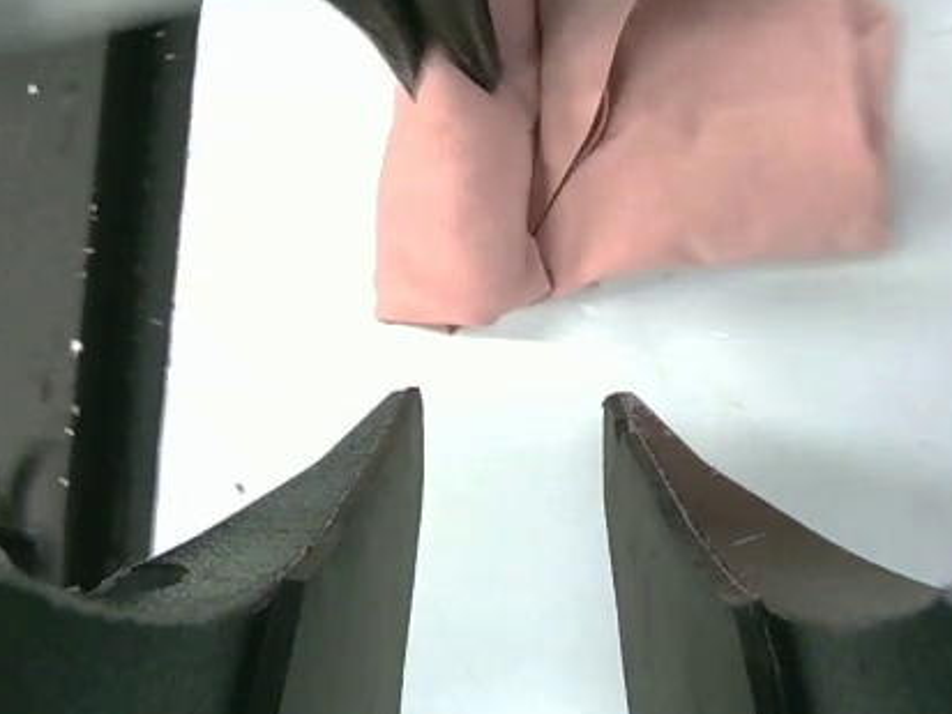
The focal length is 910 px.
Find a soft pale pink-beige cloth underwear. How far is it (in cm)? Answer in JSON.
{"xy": [683, 116], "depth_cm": 21.1}
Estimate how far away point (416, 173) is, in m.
0.222
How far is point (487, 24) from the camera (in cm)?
20.4
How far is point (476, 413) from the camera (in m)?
0.246
